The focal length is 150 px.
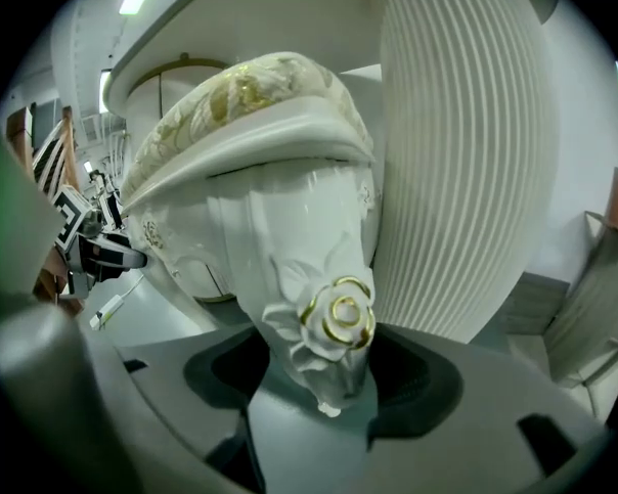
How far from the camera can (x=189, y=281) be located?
462 mm

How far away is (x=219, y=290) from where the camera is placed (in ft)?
1.616

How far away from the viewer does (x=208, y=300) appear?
1.665 ft

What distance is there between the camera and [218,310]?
1.616 ft

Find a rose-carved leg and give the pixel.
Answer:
(338, 313)

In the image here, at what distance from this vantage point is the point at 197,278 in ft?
1.498
